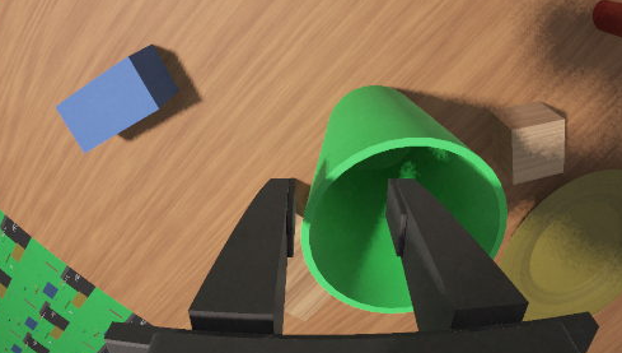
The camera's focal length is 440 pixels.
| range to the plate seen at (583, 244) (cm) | 28.9 |
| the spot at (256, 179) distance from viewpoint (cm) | 27.1 |
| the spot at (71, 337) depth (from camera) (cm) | 128.9 |
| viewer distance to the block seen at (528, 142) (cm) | 22.1 |
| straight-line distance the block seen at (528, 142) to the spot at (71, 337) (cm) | 153.2 |
